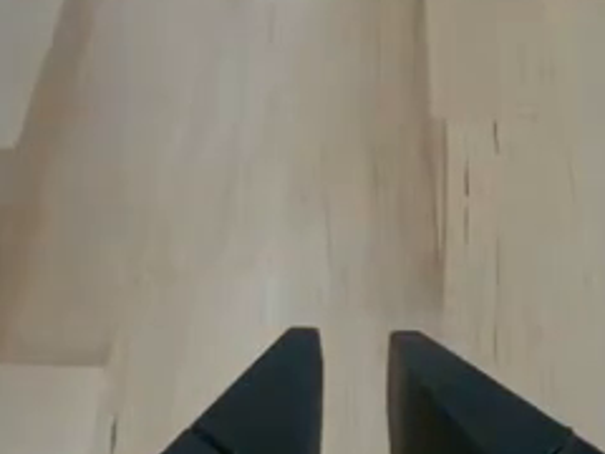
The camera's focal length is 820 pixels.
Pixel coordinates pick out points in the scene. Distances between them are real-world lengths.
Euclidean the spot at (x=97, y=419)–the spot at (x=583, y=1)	9 inches
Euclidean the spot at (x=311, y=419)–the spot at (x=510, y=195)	7 inches
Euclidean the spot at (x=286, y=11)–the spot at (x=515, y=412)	10 inches
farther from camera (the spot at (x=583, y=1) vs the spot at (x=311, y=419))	the spot at (x=583, y=1)
